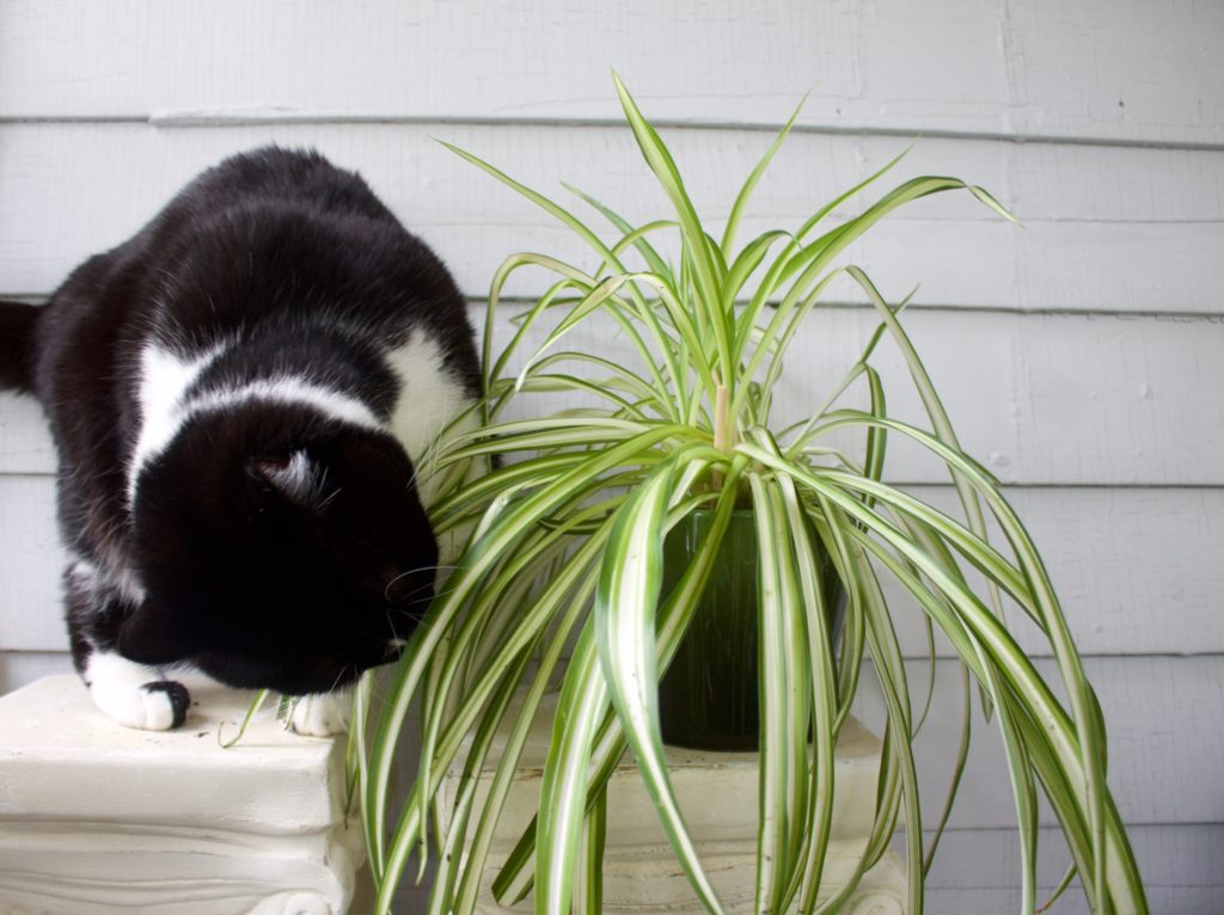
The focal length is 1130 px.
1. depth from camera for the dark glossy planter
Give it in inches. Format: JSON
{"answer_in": 23.3}
